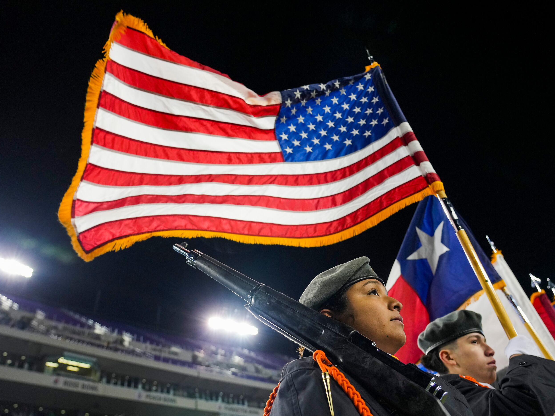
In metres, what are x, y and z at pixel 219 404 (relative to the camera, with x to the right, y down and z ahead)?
(-3.00, 10.24, 21.95)

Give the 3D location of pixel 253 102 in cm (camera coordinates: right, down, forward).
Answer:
(-25, -107, 429)

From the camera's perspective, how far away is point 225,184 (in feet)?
13.0

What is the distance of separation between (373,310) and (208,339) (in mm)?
28080

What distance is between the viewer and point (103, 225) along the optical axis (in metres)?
3.38

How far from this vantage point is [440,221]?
14.9 ft

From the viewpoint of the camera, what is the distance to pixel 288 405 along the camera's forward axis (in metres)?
1.11

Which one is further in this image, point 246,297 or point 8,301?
point 8,301

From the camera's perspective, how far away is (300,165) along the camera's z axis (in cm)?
427

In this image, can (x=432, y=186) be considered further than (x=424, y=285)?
No

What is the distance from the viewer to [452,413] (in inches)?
51.7

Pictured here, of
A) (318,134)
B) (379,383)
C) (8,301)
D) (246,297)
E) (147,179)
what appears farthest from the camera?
(8,301)

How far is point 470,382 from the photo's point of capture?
2.22 m

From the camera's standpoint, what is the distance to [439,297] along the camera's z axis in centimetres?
427

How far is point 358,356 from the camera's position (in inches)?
51.3

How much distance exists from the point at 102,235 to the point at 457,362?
278 centimetres

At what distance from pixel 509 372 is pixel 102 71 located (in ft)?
11.8

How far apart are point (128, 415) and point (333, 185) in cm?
1952

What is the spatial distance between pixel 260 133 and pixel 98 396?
59.3ft

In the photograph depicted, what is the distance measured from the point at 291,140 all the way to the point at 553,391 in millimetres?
3030

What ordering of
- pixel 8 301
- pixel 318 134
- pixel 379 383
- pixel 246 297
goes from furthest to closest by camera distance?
1. pixel 8 301
2. pixel 318 134
3. pixel 246 297
4. pixel 379 383

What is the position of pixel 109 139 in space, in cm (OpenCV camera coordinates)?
(-143, -58, 357)

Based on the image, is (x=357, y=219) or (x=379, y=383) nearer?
(x=379, y=383)
